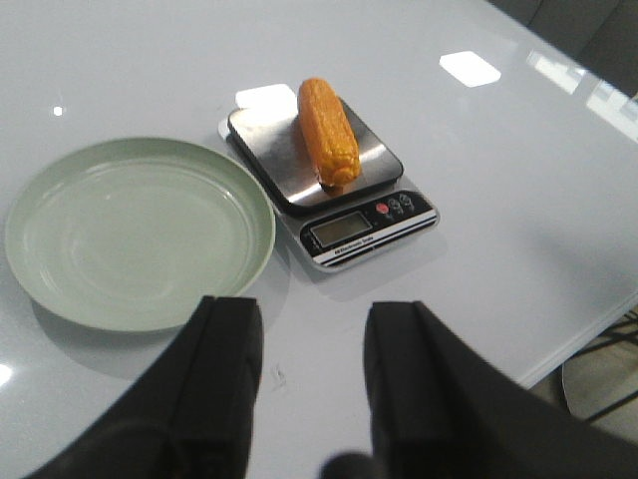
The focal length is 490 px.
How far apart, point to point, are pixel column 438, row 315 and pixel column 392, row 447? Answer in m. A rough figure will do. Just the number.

0.35

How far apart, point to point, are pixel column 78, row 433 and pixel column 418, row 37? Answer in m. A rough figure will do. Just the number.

0.69

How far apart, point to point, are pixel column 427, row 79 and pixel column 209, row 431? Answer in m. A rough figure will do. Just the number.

0.67

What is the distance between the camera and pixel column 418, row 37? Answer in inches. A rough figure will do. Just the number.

30

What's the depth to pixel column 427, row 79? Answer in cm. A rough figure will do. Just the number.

69

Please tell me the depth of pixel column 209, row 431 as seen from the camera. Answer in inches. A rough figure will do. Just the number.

3

